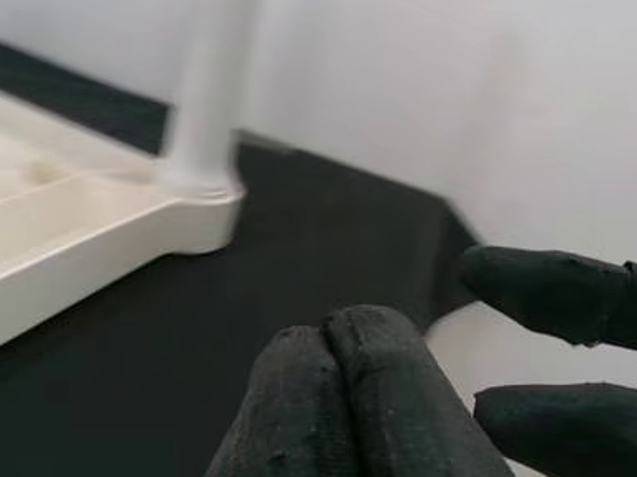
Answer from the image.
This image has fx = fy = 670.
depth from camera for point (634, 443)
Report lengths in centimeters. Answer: 15.1 cm
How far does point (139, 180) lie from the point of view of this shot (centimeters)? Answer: 41.2 cm
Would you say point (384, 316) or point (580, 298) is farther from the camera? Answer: Point (580, 298)
